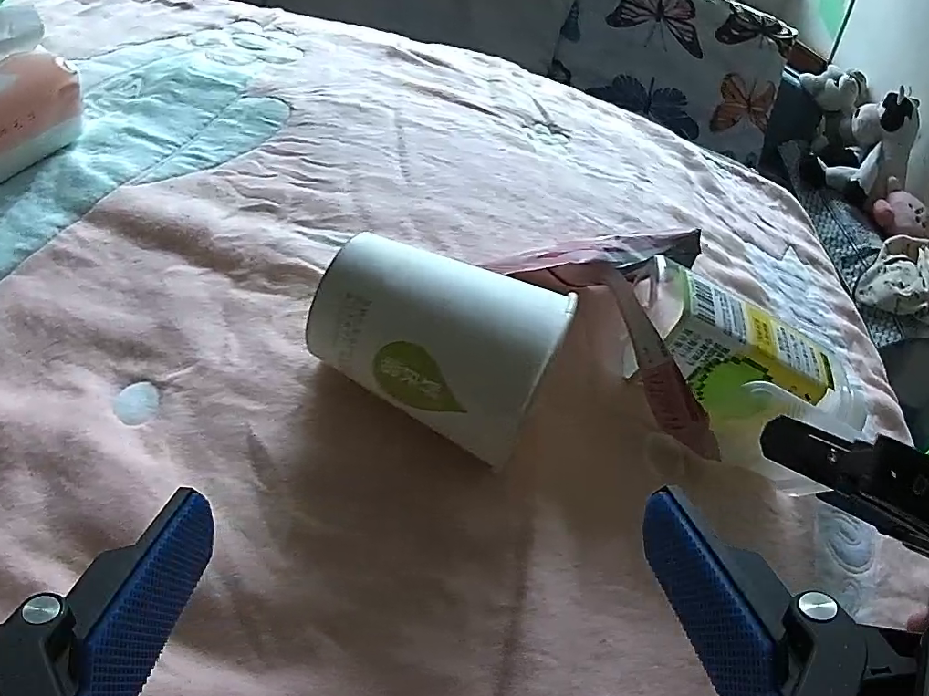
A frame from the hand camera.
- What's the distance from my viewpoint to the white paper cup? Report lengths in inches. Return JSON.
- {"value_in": 7.0}
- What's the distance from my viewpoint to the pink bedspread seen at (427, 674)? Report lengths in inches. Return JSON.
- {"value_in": 6.2}
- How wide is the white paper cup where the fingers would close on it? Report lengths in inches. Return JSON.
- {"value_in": 2.2}
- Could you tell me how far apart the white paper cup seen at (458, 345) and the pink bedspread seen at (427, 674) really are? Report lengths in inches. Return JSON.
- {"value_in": 4.3}
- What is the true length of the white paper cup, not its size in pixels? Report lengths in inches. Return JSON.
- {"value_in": 3.2}
